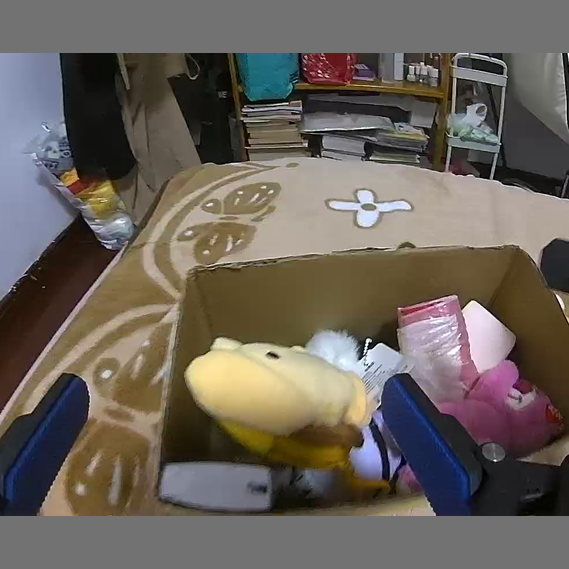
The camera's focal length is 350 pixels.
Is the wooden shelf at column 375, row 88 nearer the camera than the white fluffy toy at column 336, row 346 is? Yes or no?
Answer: no
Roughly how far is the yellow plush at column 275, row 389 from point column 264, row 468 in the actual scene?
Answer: approximately 1.3 in
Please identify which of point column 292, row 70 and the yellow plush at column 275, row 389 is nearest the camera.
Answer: the yellow plush at column 275, row 389
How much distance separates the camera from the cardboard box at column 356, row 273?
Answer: approximately 9.0 in
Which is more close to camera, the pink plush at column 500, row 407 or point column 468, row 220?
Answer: the pink plush at column 500, row 407
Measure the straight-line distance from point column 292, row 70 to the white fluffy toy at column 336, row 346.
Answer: approximately 38.1 in
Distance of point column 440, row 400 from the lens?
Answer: approximately 7.8 in
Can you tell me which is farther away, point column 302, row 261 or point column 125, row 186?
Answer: point column 125, row 186
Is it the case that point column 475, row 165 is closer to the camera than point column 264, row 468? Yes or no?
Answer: no
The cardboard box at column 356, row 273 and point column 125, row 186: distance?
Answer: approximately 39.5 in
